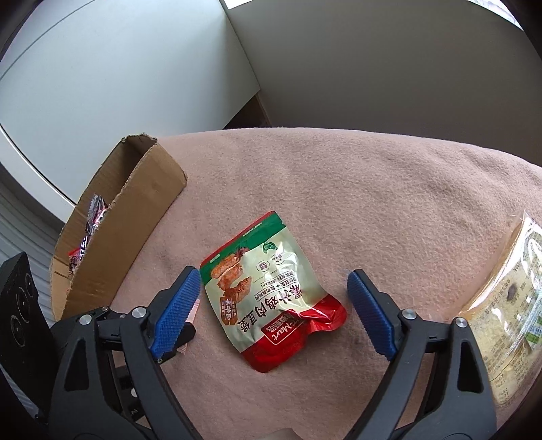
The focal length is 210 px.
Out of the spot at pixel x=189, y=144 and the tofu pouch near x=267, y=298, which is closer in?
Looking at the spot at pixel x=189, y=144 and the tofu pouch near x=267, y=298, the camera sits closer to the tofu pouch near x=267, y=298.
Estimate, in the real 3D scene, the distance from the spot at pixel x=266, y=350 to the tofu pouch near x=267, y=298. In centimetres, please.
The spot at pixel x=266, y=350 and the tofu pouch near x=267, y=298 sit about 3.4 cm from each other.
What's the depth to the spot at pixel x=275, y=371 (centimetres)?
From the viewpoint of this photo, the spot at pixel x=275, y=371 is 10.4 cm away.
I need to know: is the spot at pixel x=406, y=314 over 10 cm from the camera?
No.
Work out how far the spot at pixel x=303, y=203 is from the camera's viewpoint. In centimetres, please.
The depth of the spot at pixel x=303, y=203 is 16.0 cm.
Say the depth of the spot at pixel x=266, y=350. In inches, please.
The camera sees the spot at pixel x=266, y=350 at a depth of 4.2 in.
